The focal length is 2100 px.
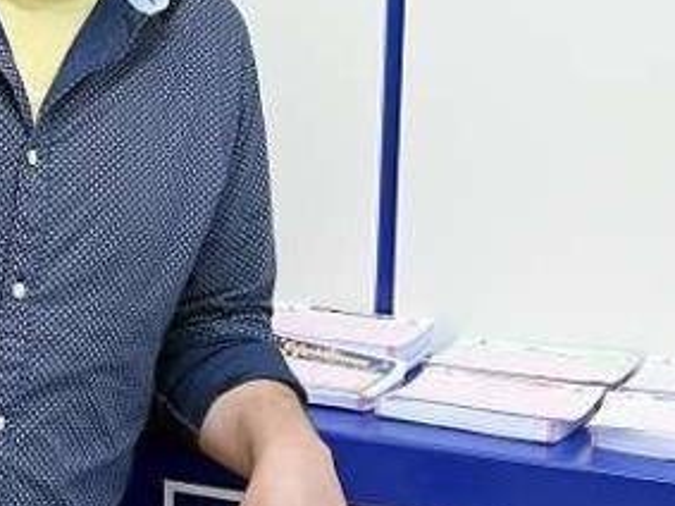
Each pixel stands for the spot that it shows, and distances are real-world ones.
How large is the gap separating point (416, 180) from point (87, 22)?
0.54 metres

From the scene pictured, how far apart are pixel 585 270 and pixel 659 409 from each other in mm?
269

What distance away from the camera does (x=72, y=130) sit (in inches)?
70.6

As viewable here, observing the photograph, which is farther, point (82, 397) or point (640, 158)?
point (640, 158)

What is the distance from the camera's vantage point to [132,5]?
1872mm

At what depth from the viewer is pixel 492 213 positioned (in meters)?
2.23

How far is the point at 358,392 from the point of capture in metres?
2.03

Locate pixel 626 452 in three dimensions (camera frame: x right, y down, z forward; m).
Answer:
(0.26, 0.18, 1.93)

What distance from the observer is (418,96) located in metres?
2.24

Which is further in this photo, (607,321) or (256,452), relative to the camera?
(607,321)

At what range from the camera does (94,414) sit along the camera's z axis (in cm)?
184

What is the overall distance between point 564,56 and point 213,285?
1.53ft

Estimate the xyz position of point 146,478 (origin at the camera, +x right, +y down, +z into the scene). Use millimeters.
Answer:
(-185, 218, 2049)

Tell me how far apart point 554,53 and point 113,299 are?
1.99 ft

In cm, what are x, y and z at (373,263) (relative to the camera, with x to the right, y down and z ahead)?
(4, 1, 230)

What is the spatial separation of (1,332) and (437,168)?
0.65 metres

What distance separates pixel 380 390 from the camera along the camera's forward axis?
2045 millimetres

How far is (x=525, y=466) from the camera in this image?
74.4 inches

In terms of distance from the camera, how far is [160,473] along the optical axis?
2041 mm

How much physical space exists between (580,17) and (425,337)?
1.22 feet
